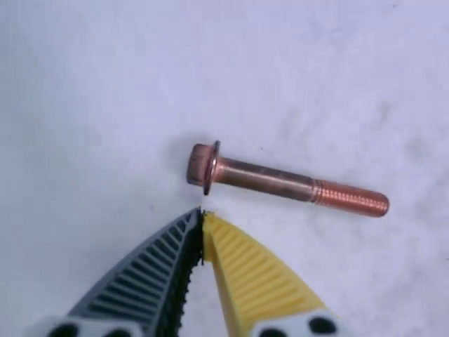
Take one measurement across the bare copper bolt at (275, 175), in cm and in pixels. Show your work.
Actual size: about 6.9 cm
Opposite edges: (188, 164), (363, 188)
Size in the image = sqrt((363 - 188)^2 + (188 - 164)^2) = 177 px
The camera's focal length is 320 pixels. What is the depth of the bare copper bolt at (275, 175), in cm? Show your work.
Distance = focal length * actual size / size in the image = 320 * 6.9 / 177 = 12.5 cm
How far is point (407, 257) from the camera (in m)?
0.127
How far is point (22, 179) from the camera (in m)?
0.134
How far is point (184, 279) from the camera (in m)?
0.100
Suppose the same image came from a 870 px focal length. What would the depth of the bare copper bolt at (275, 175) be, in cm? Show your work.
Distance = focal length * actual size / size in the image = 870 * 6.9 / 177 = 33.9 cm
